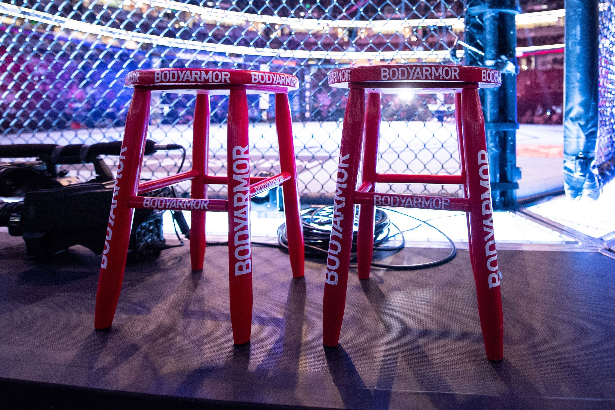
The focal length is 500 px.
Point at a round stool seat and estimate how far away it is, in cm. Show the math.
Position in the image: (212, 80)
Opposite edges: (126, 78), (298, 83)
Size in pixels = sqrt((298 - 126)^2 + (83 - 78)^2) = 172 px
True size ≈ 30.7 cm
Depth = focal length * true size / size in pixels = 500 * 30.7 / 172 = 89.2 cm
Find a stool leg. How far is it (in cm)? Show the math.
Position in the image: (481, 225)
Opposite edges: (468, 90), (494, 359)
Size in pixels = sqrt((494 - 468)^2 + (359 - 90)^2) = 270 px
True size ≈ 45.4 cm
Depth = focal length * true size / size in pixels = 500 * 45.4 / 270 = 84.1 cm
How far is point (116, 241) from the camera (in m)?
0.940
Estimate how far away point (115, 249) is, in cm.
94.0
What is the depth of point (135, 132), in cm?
94.3
